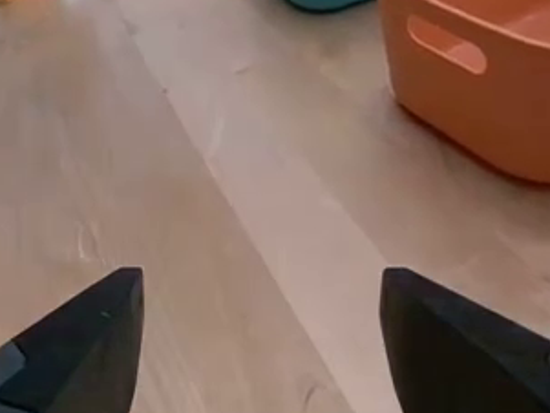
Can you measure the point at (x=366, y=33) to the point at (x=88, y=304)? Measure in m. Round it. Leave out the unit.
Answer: 0.35
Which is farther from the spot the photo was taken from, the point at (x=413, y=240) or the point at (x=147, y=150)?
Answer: point at (x=147, y=150)
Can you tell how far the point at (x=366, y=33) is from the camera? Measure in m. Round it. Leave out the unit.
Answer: 0.40
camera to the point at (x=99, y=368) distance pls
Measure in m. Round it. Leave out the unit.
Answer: 0.08
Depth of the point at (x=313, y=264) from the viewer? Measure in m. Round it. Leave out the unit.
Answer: 0.26
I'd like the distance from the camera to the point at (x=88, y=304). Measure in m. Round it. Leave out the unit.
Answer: 0.09
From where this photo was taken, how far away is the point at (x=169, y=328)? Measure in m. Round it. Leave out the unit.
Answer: 0.25
